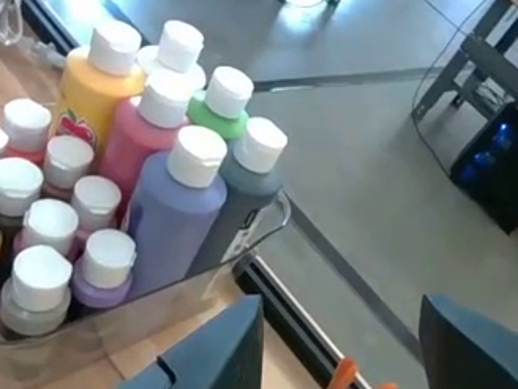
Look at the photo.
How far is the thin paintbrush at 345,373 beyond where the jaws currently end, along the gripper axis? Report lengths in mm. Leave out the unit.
99
